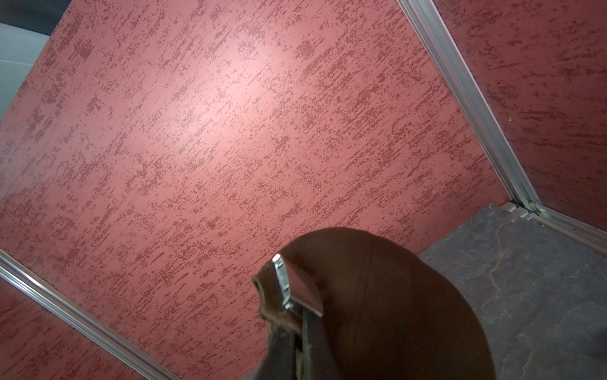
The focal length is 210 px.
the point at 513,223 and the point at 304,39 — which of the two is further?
the point at 513,223

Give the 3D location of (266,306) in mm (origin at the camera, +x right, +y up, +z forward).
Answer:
(-12, -41, 78)

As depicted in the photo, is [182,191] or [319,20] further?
[182,191]

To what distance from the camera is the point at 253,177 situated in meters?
0.525

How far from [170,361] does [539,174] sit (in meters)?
1.177

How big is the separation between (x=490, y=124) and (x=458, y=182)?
13.5 cm

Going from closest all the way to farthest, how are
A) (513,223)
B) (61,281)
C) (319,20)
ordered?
1. (319,20)
2. (513,223)
3. (61,281)

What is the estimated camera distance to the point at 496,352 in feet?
1.153

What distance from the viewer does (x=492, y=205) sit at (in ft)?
1.763

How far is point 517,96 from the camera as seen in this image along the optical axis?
372mm

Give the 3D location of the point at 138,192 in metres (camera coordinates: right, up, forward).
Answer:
(-0.411, -0.015, 0.544)

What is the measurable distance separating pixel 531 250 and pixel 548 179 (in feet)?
0.473

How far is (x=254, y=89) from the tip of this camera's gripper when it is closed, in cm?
45.5

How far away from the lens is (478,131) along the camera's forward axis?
0.479 metres

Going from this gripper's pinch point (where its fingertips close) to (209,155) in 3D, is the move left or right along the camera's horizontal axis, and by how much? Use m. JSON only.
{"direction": "left", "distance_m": 0.216}

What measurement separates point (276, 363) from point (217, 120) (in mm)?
497

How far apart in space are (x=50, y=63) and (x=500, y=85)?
908 mm

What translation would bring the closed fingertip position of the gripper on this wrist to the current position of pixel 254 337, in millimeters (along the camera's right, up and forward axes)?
(-148, -416, 608)

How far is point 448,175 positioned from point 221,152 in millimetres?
554

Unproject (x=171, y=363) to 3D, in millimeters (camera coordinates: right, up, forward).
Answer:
(-457, -590, 758)

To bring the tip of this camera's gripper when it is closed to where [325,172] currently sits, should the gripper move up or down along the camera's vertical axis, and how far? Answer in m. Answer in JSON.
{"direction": "up", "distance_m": 0.082}

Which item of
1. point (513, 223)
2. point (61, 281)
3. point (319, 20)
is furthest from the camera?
point (61, 281)

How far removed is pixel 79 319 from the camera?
669 mm

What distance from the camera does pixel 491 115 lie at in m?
0.449

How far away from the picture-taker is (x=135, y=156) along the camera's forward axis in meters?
0.515

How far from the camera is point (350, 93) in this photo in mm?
469
